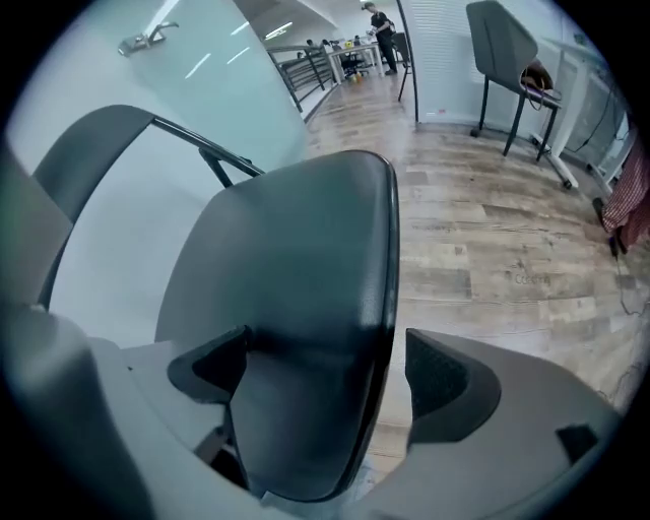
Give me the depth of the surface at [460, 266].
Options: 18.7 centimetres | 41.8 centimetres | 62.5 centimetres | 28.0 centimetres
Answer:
41.8 centimetres
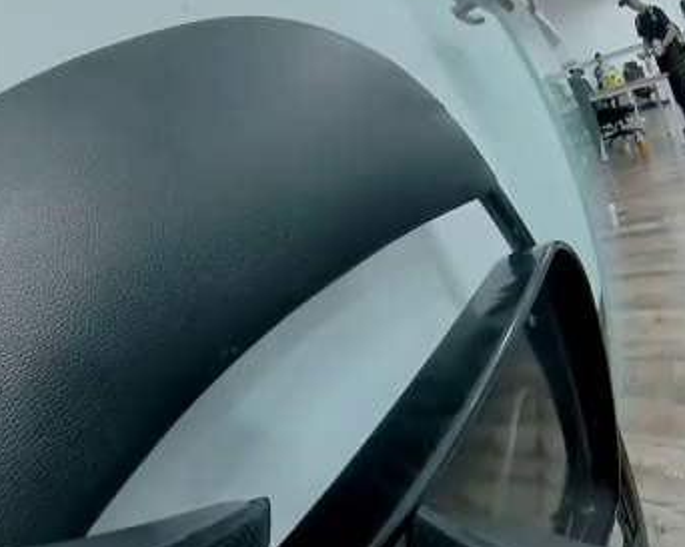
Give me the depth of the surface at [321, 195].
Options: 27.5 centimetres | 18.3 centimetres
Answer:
18.3 centimetres
